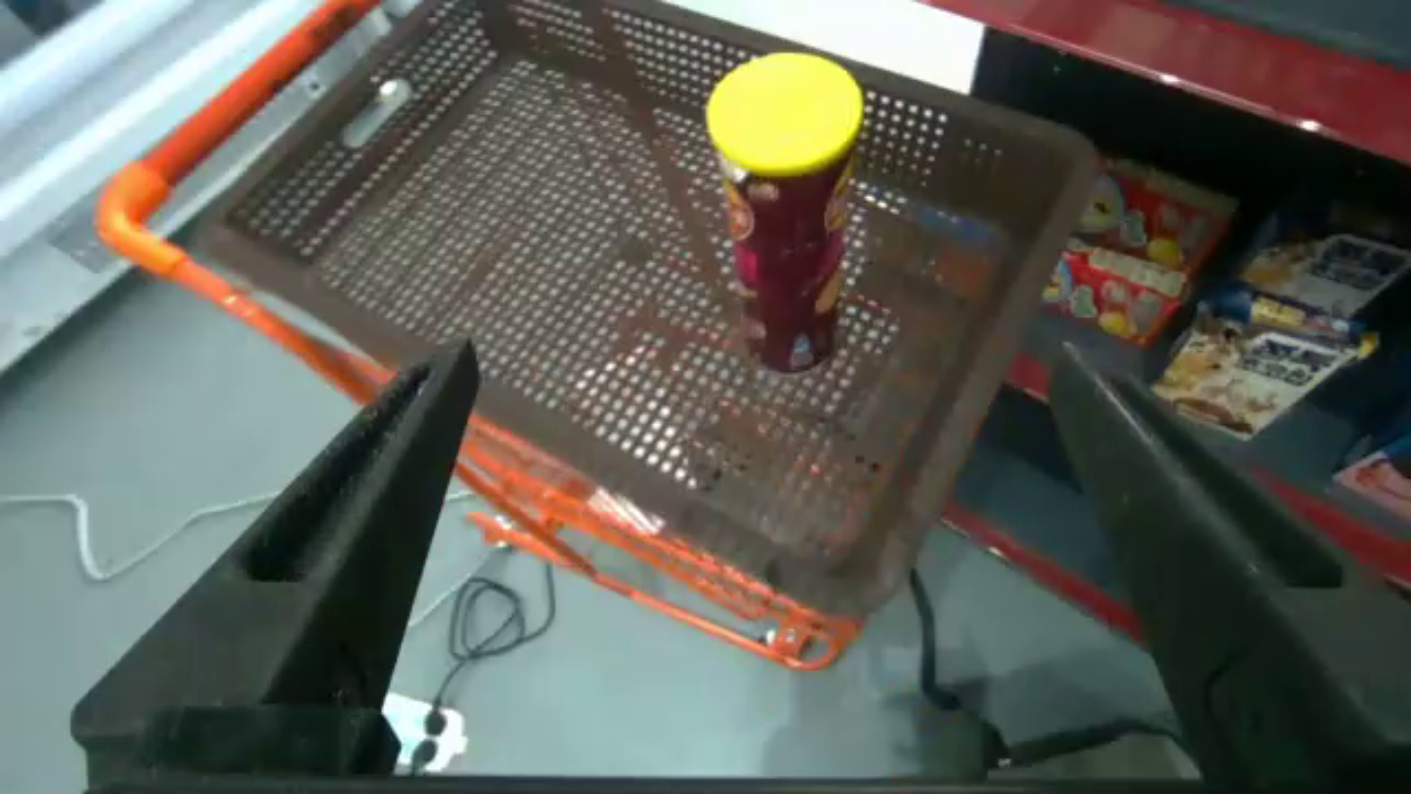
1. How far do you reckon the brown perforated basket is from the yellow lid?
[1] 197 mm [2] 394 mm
[2] 394 mm
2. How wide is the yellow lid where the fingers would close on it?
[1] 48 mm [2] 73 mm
[2] 73 mm
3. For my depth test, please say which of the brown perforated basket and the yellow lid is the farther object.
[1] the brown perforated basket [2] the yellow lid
[1] the brown perforated basket
